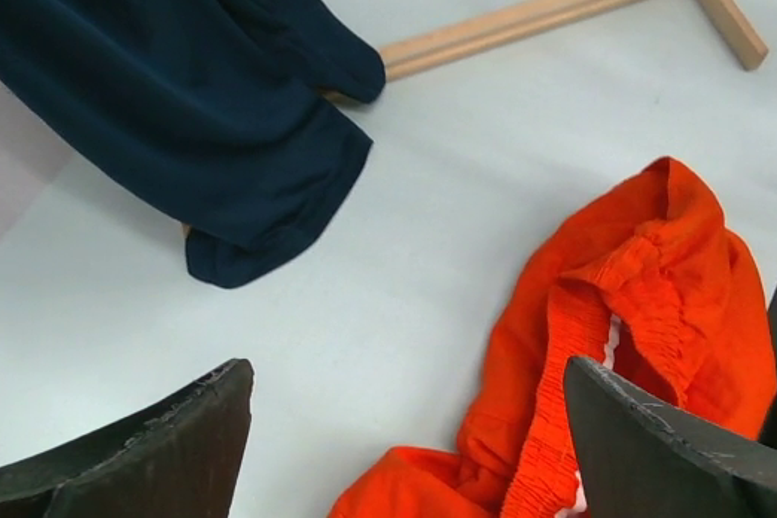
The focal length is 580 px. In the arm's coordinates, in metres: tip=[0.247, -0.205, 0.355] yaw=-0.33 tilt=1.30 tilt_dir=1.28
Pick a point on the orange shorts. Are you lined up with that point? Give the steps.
Orange shorts: at (536, 454)
Going straight down, the gripper lands at: (463, 490)
Gap right in the picture: about 0.052 m
Gap up in the picture: about 0.020 m
Picture right, in the arm's axes = (cos(yaw), sin(yaw)) = (cos(-0.33), sin(-0.33)) = (0.946, -0.324)
Picture up, in the arm's axes = (-sin(yaw), cos(yaw)) = (0.324, 0.946)
Move = gap right * picture right + gap up * picture up = 0.052 * (0.946, -0.324) + 0.020 * (0.324, 0.946) = (0.056, 0.002) m
New position = tip + move = (0.247, -0.205) + (0.056, 0.002) = (0.303, -0.203) m
Distance to move = sqrt(0.056^2 + 0.002^2) = 0.056 m
Lined up (within 0.02 m)? 0.056 >= 0.02, so no
